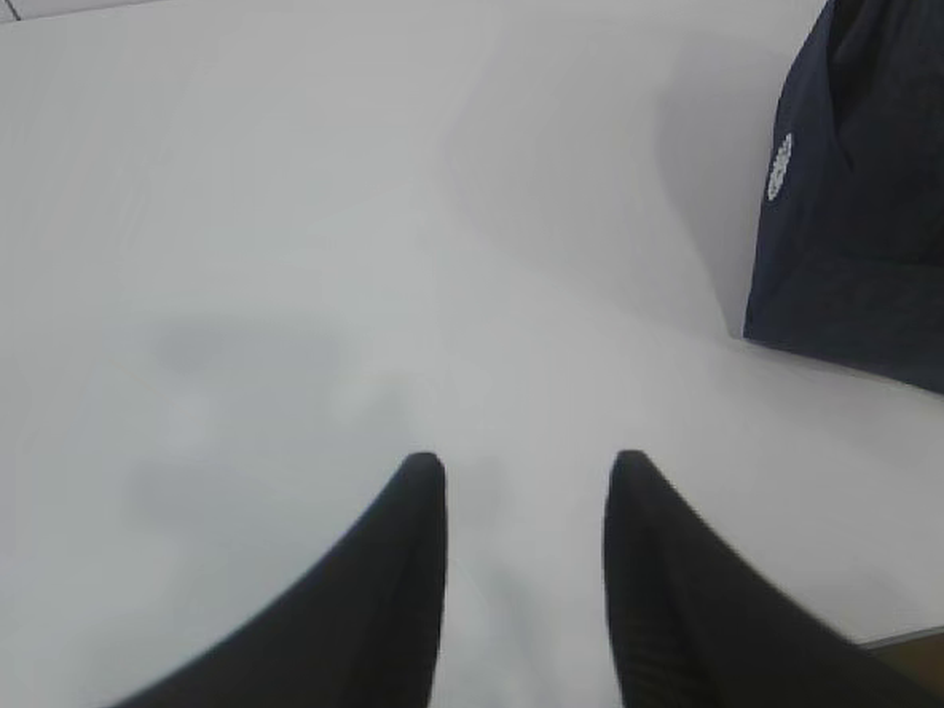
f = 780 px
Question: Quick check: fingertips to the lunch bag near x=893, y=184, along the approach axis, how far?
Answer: Approximately 20.7 centimetres.

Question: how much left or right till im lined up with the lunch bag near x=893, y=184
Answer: From here, 14.7 centimetres right.

